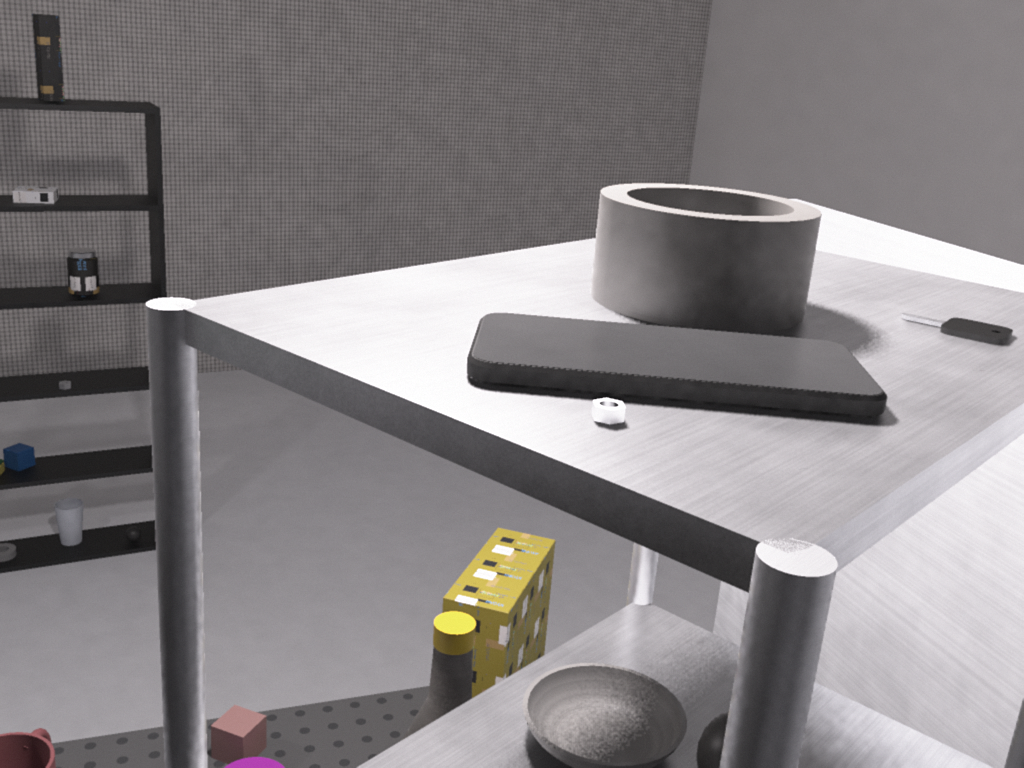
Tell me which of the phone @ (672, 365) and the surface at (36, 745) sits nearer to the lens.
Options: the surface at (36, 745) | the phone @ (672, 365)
the phone @ (672, 365)
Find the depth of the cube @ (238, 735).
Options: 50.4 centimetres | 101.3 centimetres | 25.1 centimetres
101.3 centimetres
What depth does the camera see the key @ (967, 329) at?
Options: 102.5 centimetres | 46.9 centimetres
46.9 centimetres
